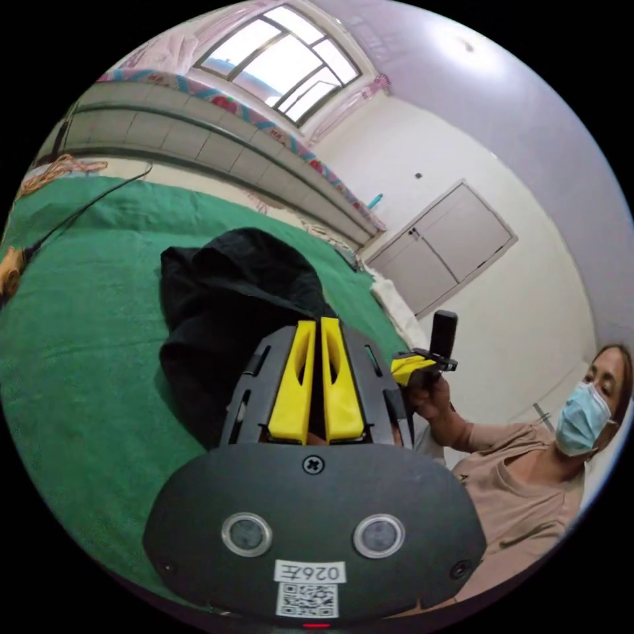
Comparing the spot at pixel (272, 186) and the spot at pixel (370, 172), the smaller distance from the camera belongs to the spot at pixel (272, 186).
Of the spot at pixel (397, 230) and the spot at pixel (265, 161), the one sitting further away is the spot at pixel (397, 230).
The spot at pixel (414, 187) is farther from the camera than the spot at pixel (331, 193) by 0.62 m.
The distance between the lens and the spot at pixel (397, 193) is 2.13 m.
